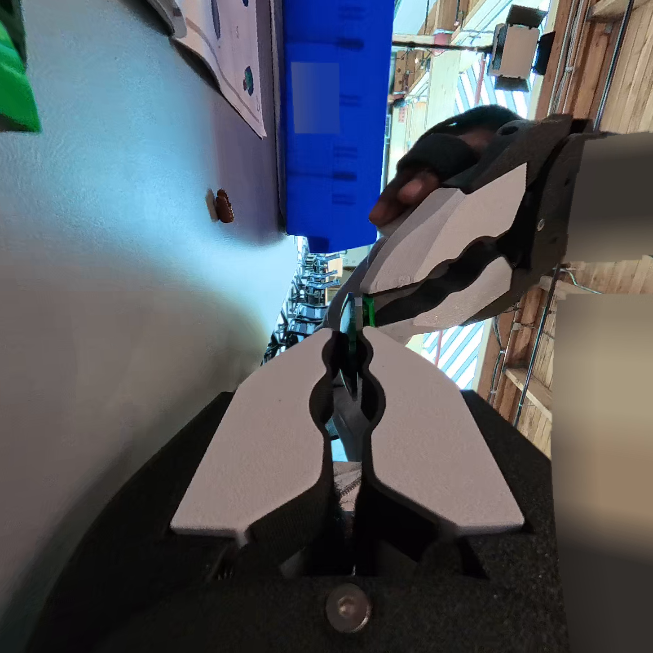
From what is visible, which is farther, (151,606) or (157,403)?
(157,403)

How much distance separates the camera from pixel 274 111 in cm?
40.8

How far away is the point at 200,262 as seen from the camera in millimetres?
160

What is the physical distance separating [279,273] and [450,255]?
309mm

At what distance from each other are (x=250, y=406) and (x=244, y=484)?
2.4 centimetres

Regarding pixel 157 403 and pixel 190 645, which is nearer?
pixel 190 645

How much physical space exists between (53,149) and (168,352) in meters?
0.066

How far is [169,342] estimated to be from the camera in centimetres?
12.8

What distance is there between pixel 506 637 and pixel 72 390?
0.292 ft

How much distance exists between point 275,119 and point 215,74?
0.260 metres

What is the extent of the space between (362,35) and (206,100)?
27.9 cm

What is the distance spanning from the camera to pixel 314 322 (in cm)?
433.1

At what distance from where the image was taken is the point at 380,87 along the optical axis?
0.382 m

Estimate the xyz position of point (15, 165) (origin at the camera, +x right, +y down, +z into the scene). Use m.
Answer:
(-0.053, -0.027, 0.068)

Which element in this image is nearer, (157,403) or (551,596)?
(551,596)

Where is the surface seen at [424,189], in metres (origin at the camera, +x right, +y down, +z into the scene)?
(0.047, -0.064, 0.174)

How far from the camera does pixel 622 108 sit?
3.298 meters

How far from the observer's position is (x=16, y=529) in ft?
0.207

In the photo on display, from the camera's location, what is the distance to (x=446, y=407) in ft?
0.284

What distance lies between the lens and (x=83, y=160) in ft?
0.283

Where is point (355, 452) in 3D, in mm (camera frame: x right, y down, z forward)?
(28, 117, 324)
